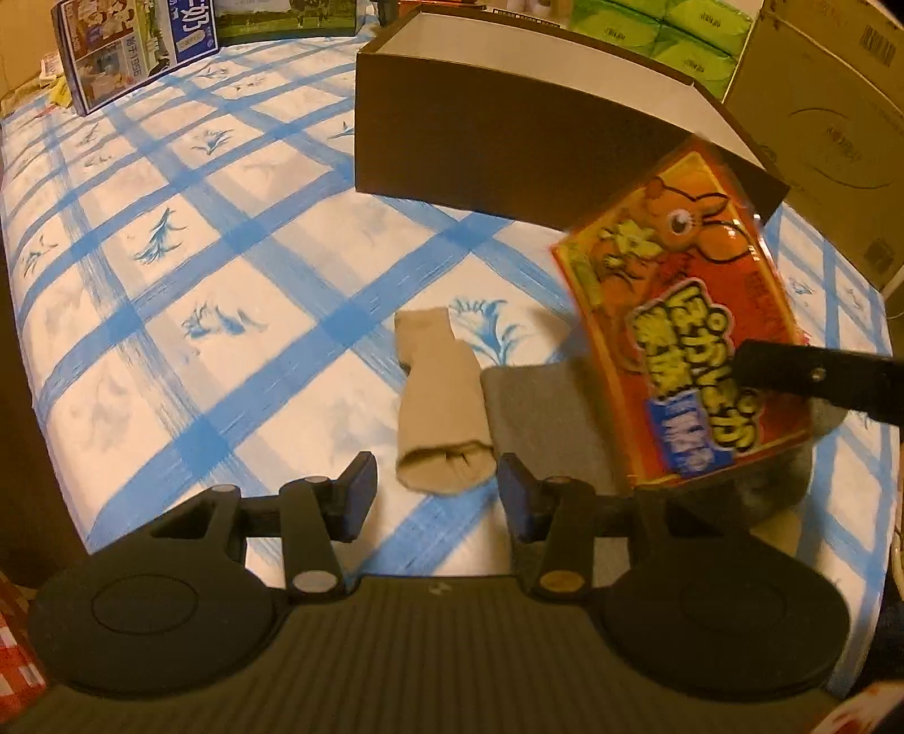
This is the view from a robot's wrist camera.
[request] Approaching the printed packet at pixel (670, 276) to sweep it over to the beige sock at pixel (444, 432): come at it from the right or left, in camera terms?
[reply] Right.
[request] Suppose another picture is butted against this photo's right edge. Is the printed packet at pixel (670, 276) nearer that shared border than the opposite edge?
[reply] Yes.
